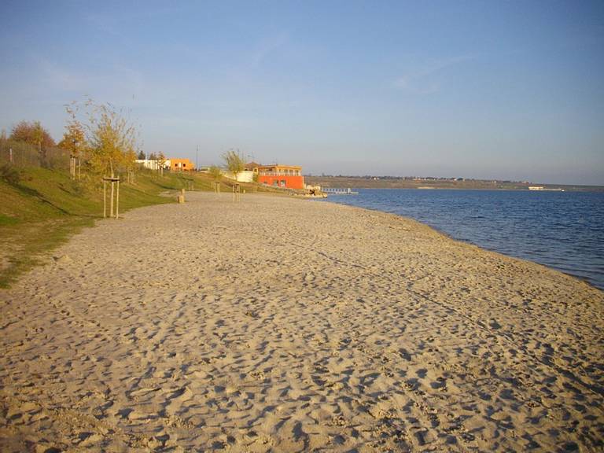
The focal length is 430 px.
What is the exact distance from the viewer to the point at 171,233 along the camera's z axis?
1708 cm

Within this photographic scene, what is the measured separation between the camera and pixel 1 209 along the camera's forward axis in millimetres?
18016

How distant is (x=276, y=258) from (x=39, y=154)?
27.2 meters

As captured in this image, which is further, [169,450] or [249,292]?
[249,292]

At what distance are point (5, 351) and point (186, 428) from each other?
3071 mm

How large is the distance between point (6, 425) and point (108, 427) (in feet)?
2.94

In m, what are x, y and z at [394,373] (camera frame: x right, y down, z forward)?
(1.15, 1.84, 5.34)

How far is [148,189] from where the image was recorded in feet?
158

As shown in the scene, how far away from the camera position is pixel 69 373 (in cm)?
494

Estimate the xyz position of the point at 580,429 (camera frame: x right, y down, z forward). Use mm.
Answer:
(2898, 2111, 4453)

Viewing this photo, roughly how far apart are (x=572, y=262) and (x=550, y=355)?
43.2ft

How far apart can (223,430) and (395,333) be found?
11.6 feet

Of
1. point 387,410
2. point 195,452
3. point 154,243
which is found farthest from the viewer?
point 154,243

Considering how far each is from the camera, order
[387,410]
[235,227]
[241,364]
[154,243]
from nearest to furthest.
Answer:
[387,410], [241,364], [154,243], [235,227]

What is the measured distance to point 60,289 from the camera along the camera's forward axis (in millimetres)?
8461

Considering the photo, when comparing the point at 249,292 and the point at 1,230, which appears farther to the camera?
the point at 1,230

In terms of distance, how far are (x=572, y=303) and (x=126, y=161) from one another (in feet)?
71.6

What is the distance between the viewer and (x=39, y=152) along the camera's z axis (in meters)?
31.7

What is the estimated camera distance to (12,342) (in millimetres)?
5762

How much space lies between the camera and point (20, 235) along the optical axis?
14.3 meters

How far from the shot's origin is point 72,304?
751cm

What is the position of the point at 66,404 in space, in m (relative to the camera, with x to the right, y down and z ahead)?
(-2.36, 1.79, 4.29)

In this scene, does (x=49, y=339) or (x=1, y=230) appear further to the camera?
(x=1, y=230)
